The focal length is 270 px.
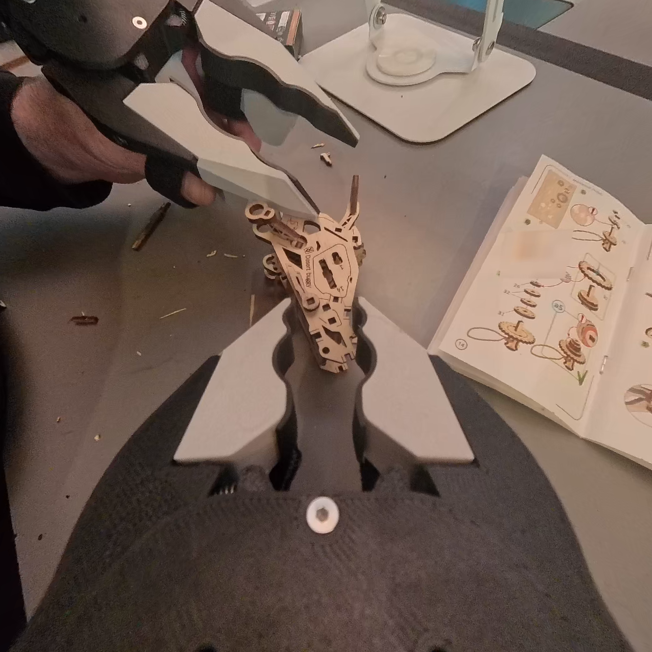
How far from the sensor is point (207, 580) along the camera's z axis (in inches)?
1.65

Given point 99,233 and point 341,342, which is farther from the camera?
point 99,233

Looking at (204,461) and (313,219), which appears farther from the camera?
(313,219)

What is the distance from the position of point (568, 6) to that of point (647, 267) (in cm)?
37.9

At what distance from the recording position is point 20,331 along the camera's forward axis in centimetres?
21.6

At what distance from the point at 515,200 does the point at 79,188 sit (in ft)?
1.099

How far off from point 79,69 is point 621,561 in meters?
0.334

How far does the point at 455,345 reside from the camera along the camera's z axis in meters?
0.153

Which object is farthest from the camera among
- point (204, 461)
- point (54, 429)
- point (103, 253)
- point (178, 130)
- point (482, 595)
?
point (103, 253)

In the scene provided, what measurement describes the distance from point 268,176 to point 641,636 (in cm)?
26.4

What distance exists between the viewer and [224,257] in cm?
22.5

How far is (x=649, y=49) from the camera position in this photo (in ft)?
0.895

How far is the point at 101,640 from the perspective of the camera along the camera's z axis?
37 millimetres

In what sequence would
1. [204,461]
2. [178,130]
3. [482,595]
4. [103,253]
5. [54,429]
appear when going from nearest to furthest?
[482,595], [204,461], [178,130], [54,429], [103,253]

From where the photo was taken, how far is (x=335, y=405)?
16.7 centimetres

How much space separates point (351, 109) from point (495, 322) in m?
0.270

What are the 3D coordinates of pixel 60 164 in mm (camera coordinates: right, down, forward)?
(-183, -112, 189)

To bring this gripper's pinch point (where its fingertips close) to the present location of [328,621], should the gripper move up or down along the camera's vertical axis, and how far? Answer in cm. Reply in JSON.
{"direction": "down", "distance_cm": 5.6}

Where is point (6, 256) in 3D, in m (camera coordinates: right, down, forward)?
(-0.295, -0.064, 0.253)

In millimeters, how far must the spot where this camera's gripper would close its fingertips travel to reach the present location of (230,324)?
85

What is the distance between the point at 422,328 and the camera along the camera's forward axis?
0.182 meters

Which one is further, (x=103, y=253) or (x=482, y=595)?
(x=103, y=253)

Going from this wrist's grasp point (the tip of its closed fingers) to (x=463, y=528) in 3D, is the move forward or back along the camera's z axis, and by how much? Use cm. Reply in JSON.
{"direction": "back", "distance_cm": 10.4}

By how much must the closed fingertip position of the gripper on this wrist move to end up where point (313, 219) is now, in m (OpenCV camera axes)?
(-0.008, -0.047, 0.006)

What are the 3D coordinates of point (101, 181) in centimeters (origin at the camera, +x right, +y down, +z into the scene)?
(-18.2, -11.8, 22.2)

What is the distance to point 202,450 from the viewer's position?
0.209ft

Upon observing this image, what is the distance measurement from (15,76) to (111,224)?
0.105 metres
